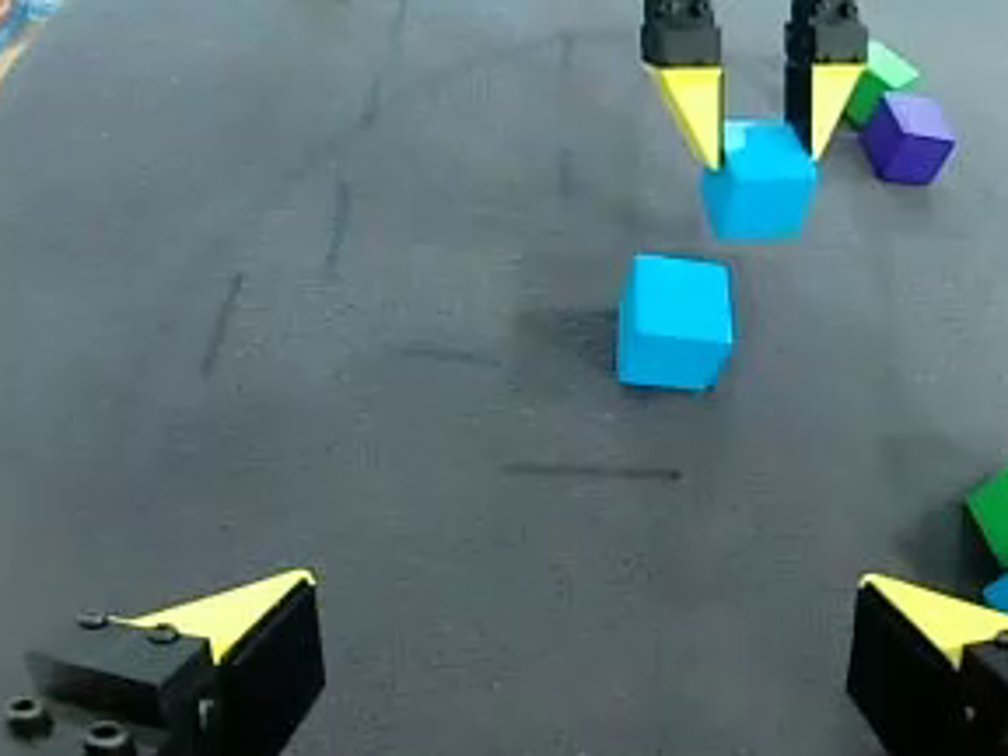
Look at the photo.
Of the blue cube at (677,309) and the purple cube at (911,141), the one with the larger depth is the purple cube.
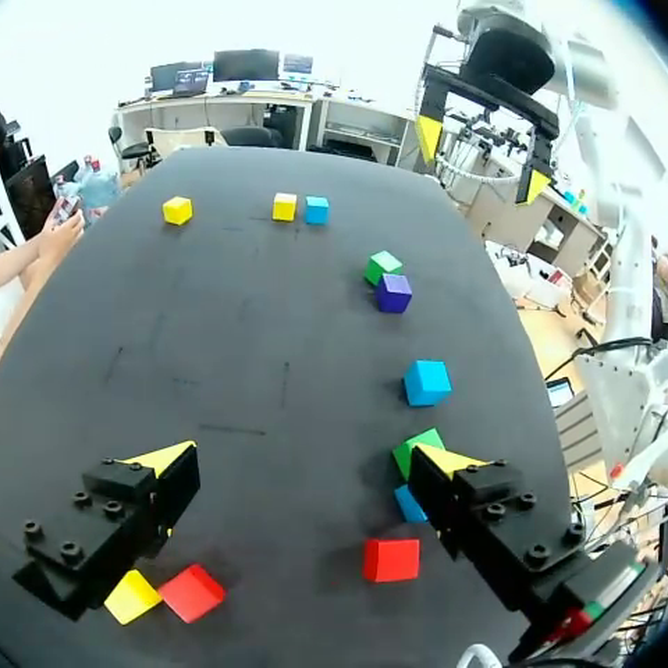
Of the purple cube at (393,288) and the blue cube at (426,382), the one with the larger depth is the purple cube.
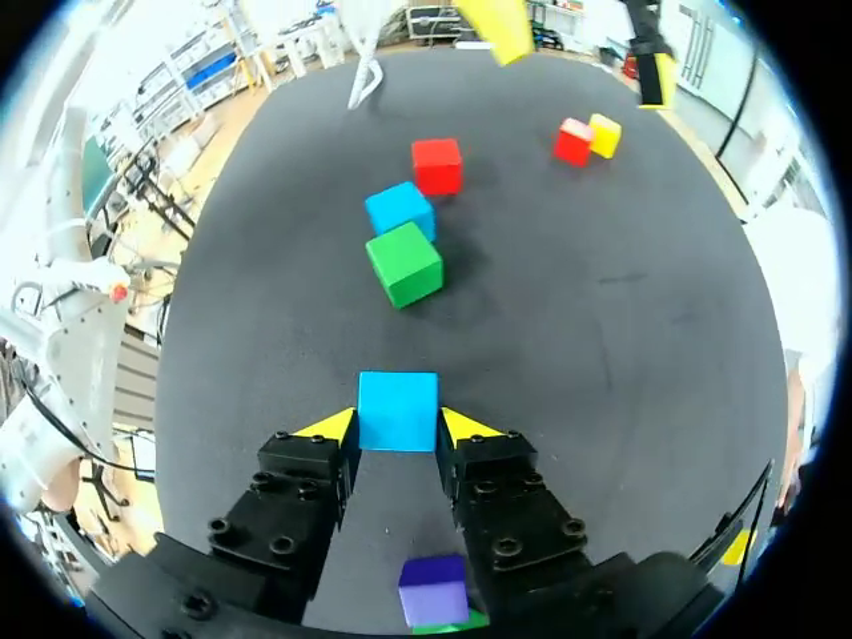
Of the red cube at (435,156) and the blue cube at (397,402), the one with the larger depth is the red cube.
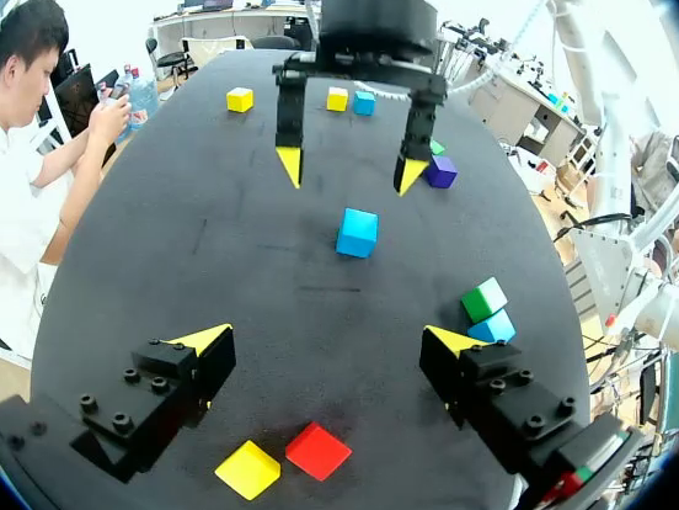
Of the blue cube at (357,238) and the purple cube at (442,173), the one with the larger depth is the purple cube.
